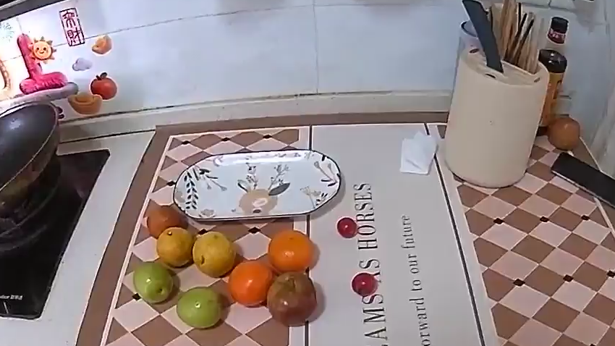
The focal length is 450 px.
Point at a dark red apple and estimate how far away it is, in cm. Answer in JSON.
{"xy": [293, 299], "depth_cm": 53.8}
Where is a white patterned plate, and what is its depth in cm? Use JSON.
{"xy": [252, 184], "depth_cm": 73.4}
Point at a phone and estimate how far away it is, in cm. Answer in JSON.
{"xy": [570, 169], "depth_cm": 76.3}
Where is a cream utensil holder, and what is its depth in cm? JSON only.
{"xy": [494, 116], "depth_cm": 63.8}
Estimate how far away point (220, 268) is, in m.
0.595
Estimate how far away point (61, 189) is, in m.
0.744
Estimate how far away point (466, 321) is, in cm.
56.7
